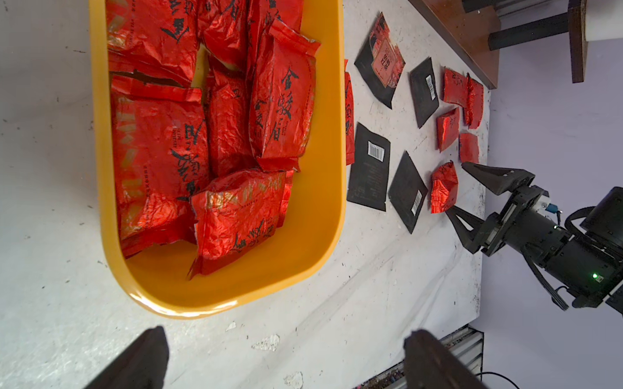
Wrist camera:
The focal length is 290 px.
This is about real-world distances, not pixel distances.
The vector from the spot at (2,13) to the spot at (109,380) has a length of 180 mm.
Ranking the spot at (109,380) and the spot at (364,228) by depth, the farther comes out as the spot at (364,228).
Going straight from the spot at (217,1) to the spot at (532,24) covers 682 mm.
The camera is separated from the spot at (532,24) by 601 mm.
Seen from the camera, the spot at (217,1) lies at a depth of 176 mm.
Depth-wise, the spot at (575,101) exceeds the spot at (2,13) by 508 mm.
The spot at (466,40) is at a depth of 556 mm.
